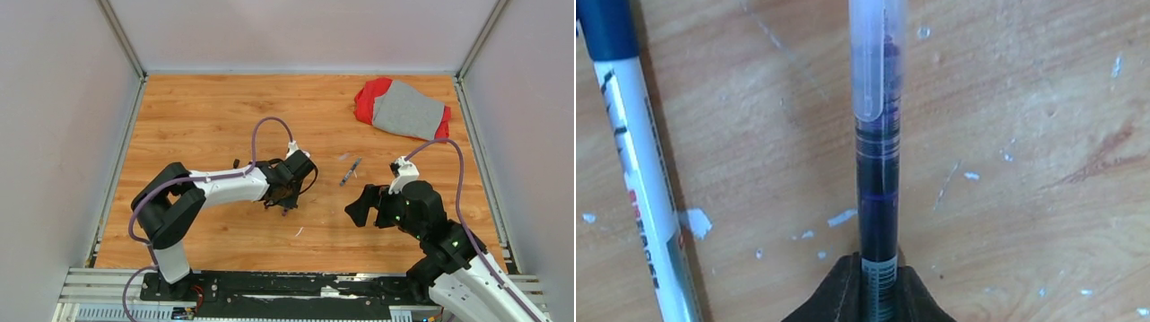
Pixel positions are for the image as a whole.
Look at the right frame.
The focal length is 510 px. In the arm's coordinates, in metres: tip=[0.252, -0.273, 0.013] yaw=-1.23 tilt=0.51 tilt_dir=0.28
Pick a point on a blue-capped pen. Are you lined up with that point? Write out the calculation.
Blue-capped pen: at (630, 139)
Spot straight below the gripper: (877, 271)
Gap right in the image ≈ -0.061 m
Gap up in the image ≈ 0.041 m
Image right, in the arm's axes = (cos(yaw), sin(yaw)) = (cos(-1.23), sin(-1.23)) = (0.334, -0.942)
Image up, in the arm's axes = (-sin(yaw), cos(yaw)) = (0.942, 0.334)
Move = gap right × image right + gap up × image up = -0.061 × (0.334, -0.942) + 0.041 × (0.942, 0.334) = (0.018, 0.071) m
Target = tip + move = (0.252, -0.273) + (0.018, 0.071) = (0.270, -0.202) m
Distance to move = √(0.018² + 0.071²) = 0.073 m
Lined up (within 0.02 m)? 0.073 ≥ 0.02, so no
